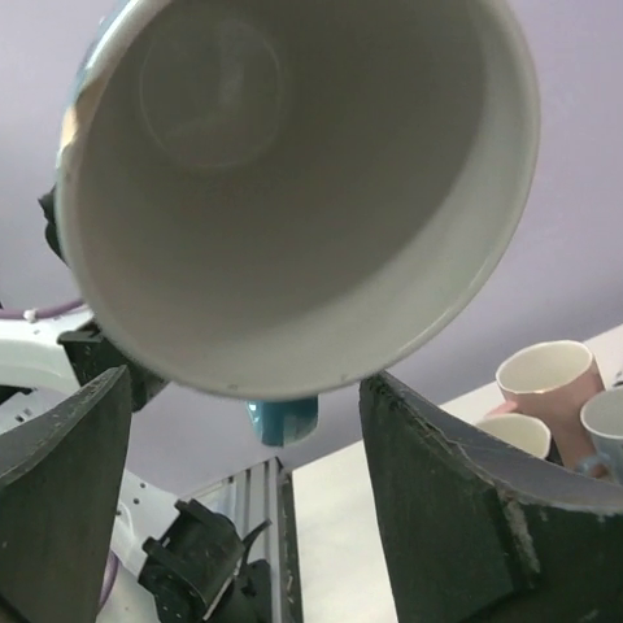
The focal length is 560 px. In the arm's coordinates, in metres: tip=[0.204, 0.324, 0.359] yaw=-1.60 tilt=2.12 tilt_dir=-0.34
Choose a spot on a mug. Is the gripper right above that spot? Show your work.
Mug: pixel (287, 195)
Spot straight below the gripper: (244, 376)
Offset right in the image ≈ 0.031 m
Offset up in the image ≈ 0.019 m
Image right, in the arm's axes = (cos(yaw), sin(yaw)) = (cos(-1.60), sin(-1.60)) = (-0.029, -1.000)
Image up, in the arm's axes = (-sin(yaw), cos(yaw)) = (1.000, -0.029)
Move = offset right × image right + offset up × image up = 0.031 × (-0.029, -1.000) + 0.019 × (1.000, -0.029) = (0.018, -0.032) m
Target = tip + move = (0.204, 0.324) + (0.018, -0.032) = (0.222, 0.292) m
Distance to move = √(0.018² + (-0.032)²) = 0.037 m
Lined up (within 0.02 m)? 0.037 ≥ 0.02, so no
